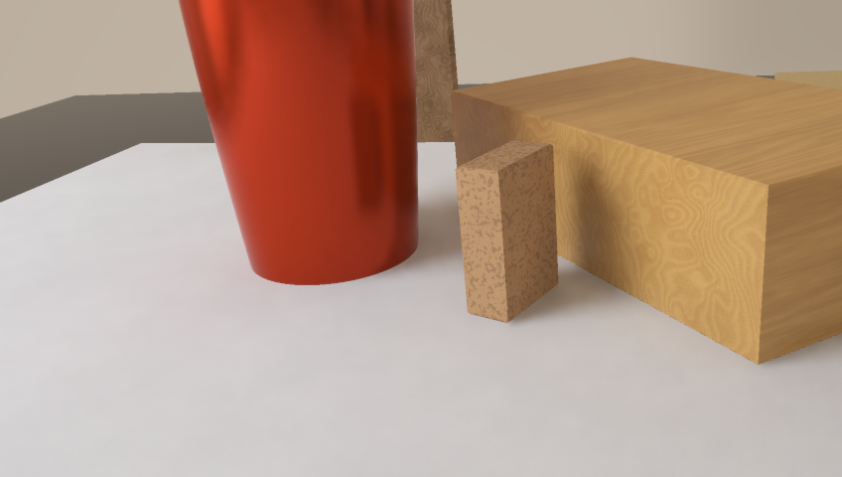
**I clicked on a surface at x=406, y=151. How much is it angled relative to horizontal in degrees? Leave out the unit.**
85

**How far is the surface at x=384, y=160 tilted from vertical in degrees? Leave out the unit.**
5

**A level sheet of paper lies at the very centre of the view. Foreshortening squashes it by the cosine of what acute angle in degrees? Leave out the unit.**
69

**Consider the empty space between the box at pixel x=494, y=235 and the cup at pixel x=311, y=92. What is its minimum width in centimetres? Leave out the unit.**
4.7

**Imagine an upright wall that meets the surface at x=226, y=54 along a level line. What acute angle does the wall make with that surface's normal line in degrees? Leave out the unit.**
87

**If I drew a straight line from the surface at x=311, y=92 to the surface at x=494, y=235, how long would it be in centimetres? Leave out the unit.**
8.5

